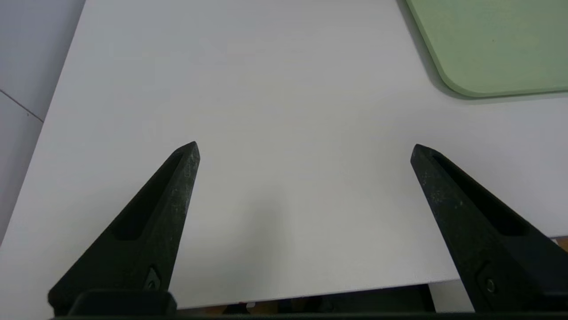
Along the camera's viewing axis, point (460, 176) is 95 mm out.
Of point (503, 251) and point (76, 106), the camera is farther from point (76, 106).
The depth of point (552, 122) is 286 mm.
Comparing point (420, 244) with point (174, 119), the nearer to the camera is point (420, 244).
